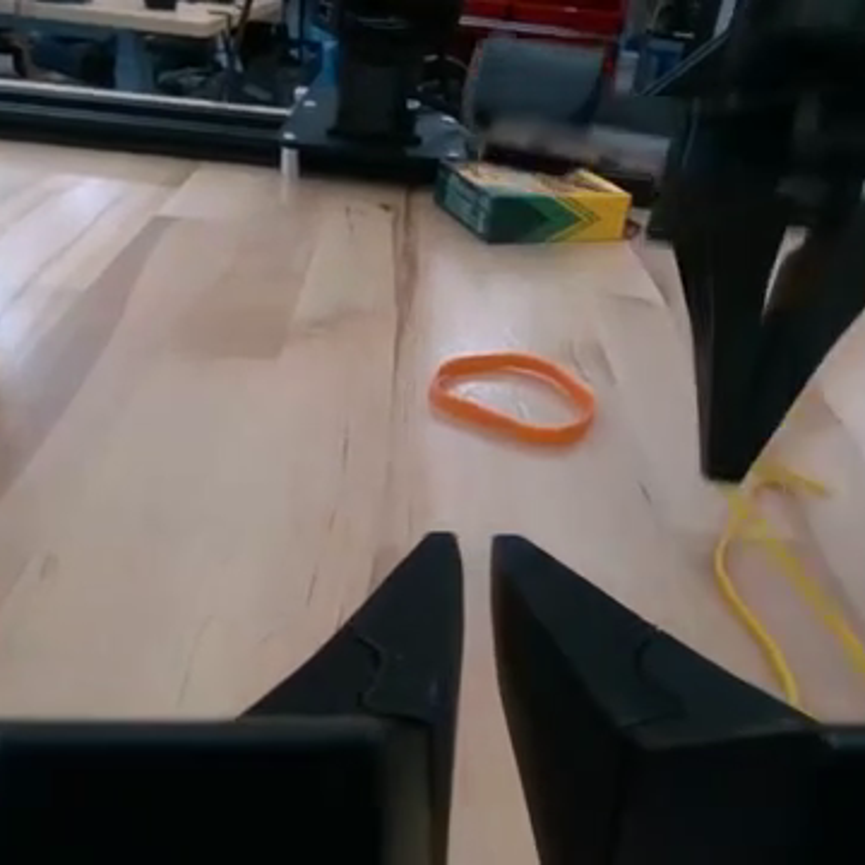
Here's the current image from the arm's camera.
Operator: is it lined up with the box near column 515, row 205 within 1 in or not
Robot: no
